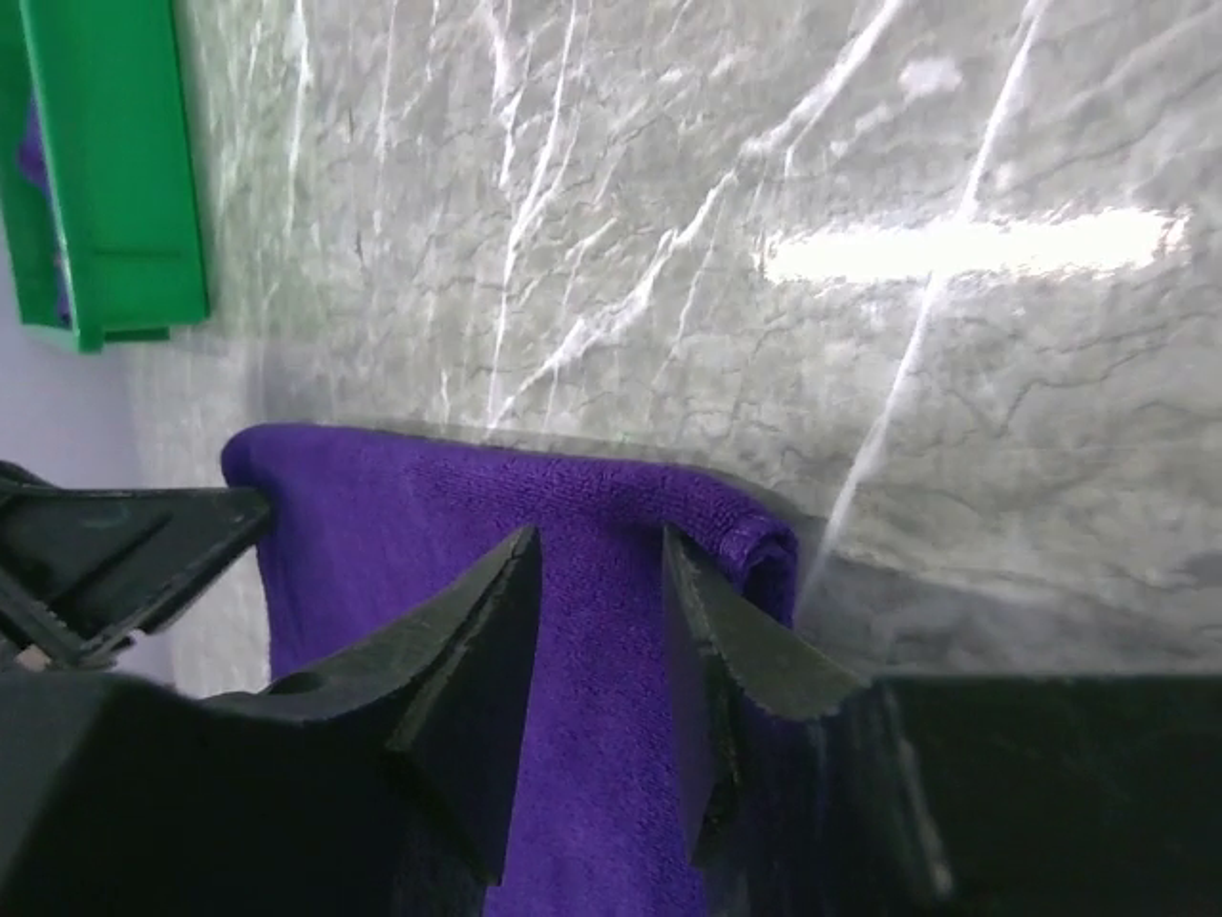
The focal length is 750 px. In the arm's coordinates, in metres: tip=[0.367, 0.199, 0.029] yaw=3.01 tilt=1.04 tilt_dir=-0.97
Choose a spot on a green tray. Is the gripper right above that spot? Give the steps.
Green tray: pixel (96, 62)
Where the gripper would land: (635, 538)
Offset right in the image ≈ -0.333 m
Offset up in the image ≈ 0.164 m
Image right, in the arm's axes = (cos(yaw), sin(yaw)) = (cos(3.01), sin(3.01)) = (-0.991, 0.131)
Image up, in the arm's axes = (-sin(yaw), cos(yaw)) = (-0.131, -0.991)
Move = offset right × image right + offset up × image up = -0.333 × (-0.991, 0.131) + 0.164 × (-0.131, -0.991) = (0.309, -0.206) m
Goal = tip + move = (0.367, 0.199) + (0.309, -0.206) = (0.676, -0.007) m
Distance to move = √(0.309² + (-0.206)²) = 0.371 m
Lined up (within 0.02 m)? 0.371 ≥ 0.02, so no
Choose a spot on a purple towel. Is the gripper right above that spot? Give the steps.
Purple towel: pixel (384, 514)
Where the gripper would land: (635, 538)
Offset right in the image ≈ -0.119 m
Offset up in the image ≈ -0.018 m (measured in the arm's xy plane; from this camera angle, the point appears above the landing spot)
Image right, in the arm's axes = (cos(yaw), sin(yaw)) = (cos(3.01), sin(3.01)) = (-0.991, 0.131)
Image up, in the arm's axes = (-sin(yaw), cos(yaw)) = (-0.131, -0.991)
Move = offset right × image right + offset up × image up = -0.119 × (-0.991, 0.131) + (-0.018) × (-0.131, -0.991) = (0.120, 0.002) m
Goal = tip + move = (0.367, 0.199) + (0.120, 0.002) = (0.487, 0.201) m
Distance to move = √(0.120² + 0.002²) = 0.120 m
Lined up (within 0.02 m)? 0.120 ≥ 0.02, so no
